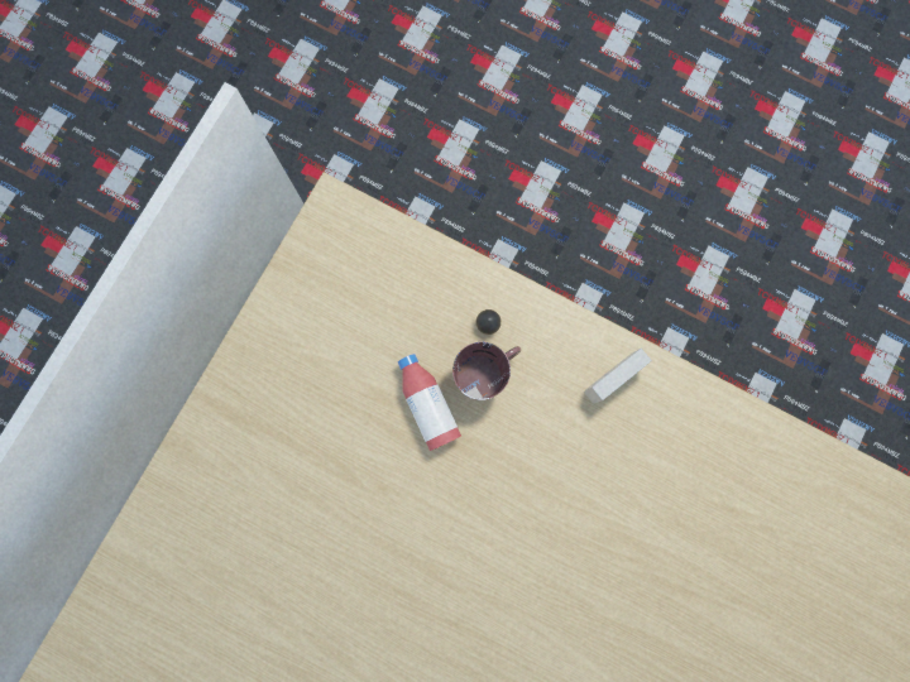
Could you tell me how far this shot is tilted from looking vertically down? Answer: Roughly 9 deg
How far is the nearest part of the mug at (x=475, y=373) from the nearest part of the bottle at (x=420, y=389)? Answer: Roughly 2.6 centimeters
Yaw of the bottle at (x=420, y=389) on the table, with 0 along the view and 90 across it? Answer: Roughly 28 deg
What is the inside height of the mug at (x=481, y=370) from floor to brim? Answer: Roughly 8.6 centimeters
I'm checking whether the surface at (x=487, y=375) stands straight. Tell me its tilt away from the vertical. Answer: Roughly 90 deg
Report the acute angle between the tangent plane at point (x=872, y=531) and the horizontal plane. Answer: Roughly 0 deg
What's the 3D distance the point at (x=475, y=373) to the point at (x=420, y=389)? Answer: Roughly 10.1 centimeters
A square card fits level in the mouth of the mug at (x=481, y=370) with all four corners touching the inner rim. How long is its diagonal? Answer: Roughly 8.1 centimeters
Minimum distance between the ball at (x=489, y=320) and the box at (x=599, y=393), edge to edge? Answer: Roughly 16.2 centimeters
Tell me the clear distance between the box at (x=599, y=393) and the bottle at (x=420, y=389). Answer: Roughly 20.2 centimeters
